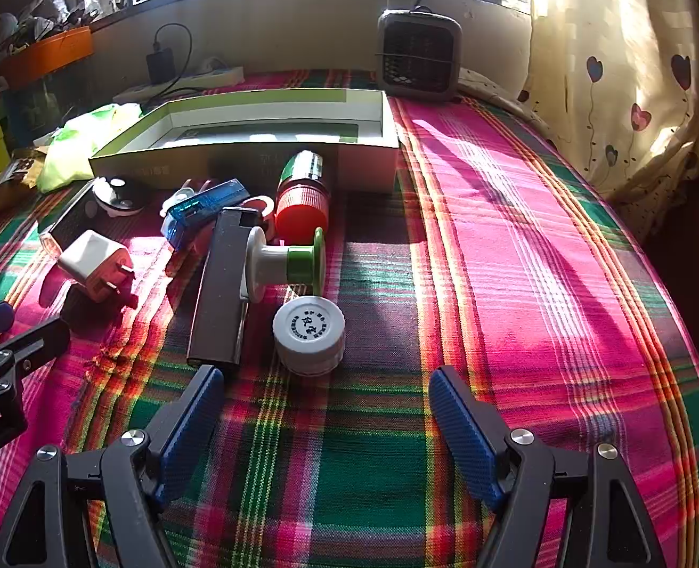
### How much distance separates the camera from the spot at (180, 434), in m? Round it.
Roughly 0.07 m from the viewpoint.

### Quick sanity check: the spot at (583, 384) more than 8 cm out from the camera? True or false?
true

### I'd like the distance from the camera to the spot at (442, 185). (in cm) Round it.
It's 23 cm away.

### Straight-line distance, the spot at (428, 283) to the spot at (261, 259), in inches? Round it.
About 3 in apart.

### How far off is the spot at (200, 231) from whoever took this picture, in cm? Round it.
I'd estimate 15 cm.

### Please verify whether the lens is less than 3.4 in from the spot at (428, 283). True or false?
false

